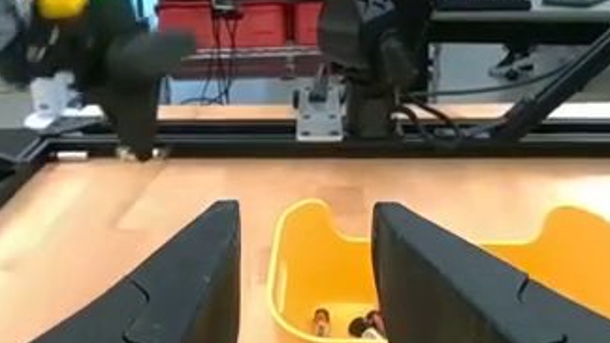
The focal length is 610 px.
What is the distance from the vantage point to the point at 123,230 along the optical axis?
1.748ft

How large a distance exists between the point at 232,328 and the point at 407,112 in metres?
0.61

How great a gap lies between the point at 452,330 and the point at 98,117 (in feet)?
2.36

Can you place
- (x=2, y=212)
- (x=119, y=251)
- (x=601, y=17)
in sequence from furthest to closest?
(x=601, y=17)
(x=2, y=212)
(x=119, y=251)

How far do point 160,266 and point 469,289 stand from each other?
0.04m

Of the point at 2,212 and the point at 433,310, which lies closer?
the point at 433,310

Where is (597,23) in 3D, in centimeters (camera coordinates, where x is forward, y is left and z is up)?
(103.1, -48.6, 24.7)

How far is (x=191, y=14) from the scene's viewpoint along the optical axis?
2.42m

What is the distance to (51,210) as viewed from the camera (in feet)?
1.87

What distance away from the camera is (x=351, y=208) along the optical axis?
57.0 cm

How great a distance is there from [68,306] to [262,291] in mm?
141

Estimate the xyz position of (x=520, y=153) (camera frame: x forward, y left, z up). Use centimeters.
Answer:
(66.3, -22.7, 2.0)

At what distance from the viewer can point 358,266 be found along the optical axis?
16.65 inches

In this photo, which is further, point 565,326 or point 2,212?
point 2,212

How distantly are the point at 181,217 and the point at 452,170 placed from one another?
0.28 metres

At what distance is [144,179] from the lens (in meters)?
0.63

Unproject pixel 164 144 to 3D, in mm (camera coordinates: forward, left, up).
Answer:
(678, 158, 31)

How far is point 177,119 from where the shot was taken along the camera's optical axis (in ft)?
2.41

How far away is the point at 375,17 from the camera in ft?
1.99

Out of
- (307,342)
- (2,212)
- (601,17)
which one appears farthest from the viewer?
(601,17)

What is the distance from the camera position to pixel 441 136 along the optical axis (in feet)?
2.21

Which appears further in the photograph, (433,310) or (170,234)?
(170,234)

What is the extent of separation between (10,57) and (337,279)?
0.871 feet
